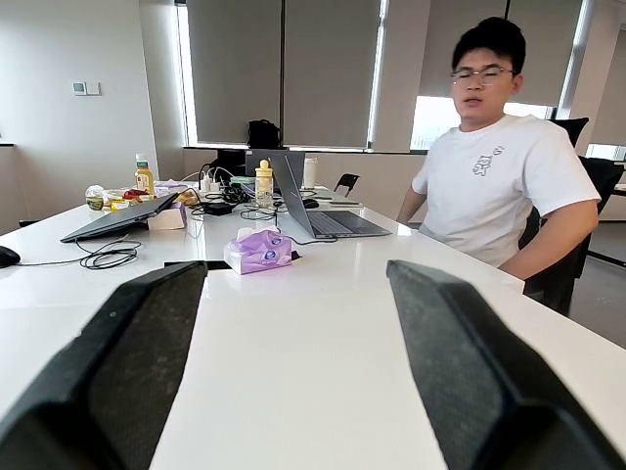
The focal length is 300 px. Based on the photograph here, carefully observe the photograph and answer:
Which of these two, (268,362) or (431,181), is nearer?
(268,362)

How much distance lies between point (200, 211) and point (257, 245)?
60.7 cm

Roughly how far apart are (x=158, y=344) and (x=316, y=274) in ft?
1.739

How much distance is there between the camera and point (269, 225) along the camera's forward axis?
960 mm

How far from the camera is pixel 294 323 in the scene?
43.1cm

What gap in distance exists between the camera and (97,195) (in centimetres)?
112.1

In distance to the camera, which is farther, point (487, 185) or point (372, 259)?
point (487, 185)

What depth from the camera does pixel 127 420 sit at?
0.205 ft

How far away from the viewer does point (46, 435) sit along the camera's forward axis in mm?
48

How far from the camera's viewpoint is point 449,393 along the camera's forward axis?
0.066 m

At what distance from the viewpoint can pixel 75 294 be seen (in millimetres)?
488

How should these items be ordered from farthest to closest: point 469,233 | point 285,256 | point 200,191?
point 200,191
point 469,233
point 285,256

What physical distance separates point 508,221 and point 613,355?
24.20 inches

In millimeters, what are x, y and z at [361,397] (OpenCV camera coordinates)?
(59, 150, 308)

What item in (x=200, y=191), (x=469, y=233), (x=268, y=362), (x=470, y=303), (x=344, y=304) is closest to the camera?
(x=470, y=303)

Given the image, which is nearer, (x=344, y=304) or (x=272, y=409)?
(x=272, y=409)

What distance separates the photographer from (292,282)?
0.565 meters

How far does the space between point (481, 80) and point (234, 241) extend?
0.807 metres

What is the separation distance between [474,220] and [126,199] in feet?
3.934

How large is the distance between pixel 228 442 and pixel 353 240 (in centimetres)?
64.8

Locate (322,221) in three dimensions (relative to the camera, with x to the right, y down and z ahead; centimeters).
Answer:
(5.8, -10.0, 98.1)

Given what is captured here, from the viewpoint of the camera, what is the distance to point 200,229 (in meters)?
0.882

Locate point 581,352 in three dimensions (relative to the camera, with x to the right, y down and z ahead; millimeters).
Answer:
(364, 131, 388)
